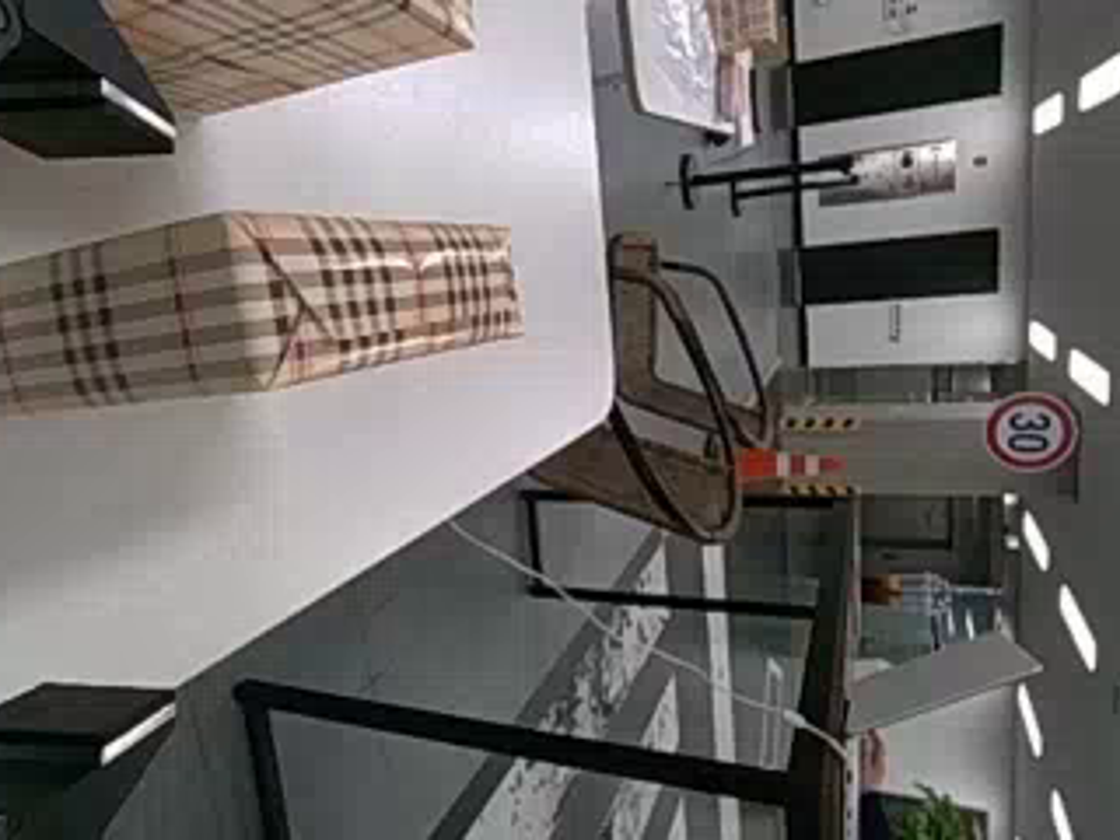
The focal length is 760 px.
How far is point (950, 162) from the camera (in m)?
8.746
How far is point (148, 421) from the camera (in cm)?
23.0
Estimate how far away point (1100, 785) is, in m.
6.119
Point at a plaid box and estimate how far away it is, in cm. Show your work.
Position in the image: (239, 302)
Opposite edges: (200, 217), (218, 395)
Apparent size = sqrt((218 - 200)^2 + (395 - 217)^2) = 179 px
Actual size: about 3.0 cm
Distance = focal length * actual size / apparent size = 760 * 3.0 / 179 = 12.7 cm
